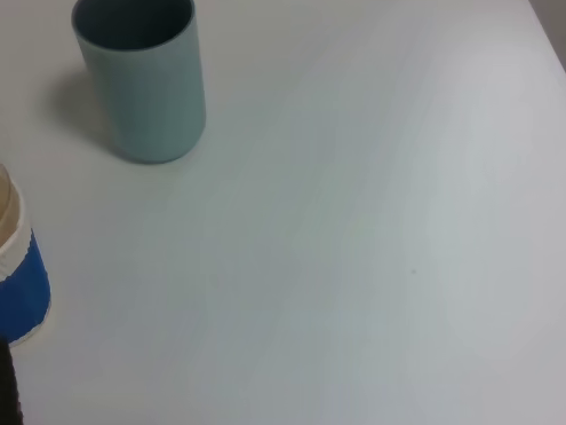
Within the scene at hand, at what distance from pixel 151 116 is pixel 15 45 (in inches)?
7.20

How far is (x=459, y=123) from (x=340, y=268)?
151 mm

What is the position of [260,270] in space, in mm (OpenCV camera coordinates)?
(-13, 34, 400)

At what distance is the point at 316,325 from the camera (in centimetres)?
37.7

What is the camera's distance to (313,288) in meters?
0.392

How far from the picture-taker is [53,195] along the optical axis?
437 mm

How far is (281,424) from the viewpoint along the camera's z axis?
0.342 metres

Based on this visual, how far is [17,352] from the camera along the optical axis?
14.48 inches

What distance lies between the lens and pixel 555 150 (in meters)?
0.461

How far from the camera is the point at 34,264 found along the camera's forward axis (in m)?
0.351

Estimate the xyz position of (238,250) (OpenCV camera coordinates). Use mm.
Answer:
(-27, 23, 410)

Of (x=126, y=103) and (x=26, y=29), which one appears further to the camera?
(x=26, y=29)

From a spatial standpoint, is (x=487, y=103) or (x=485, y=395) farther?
(x=487, y=103)

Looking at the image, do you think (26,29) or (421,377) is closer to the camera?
(421,377)

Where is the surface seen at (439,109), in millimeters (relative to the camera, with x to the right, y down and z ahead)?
(110, -72, 487)

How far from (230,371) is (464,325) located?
13.0 cm

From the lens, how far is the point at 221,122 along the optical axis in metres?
0.479

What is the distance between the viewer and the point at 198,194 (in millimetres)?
438

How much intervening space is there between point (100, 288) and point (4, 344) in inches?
11.25

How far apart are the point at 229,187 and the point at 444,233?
137 mm

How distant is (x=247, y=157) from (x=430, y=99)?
14.1cm
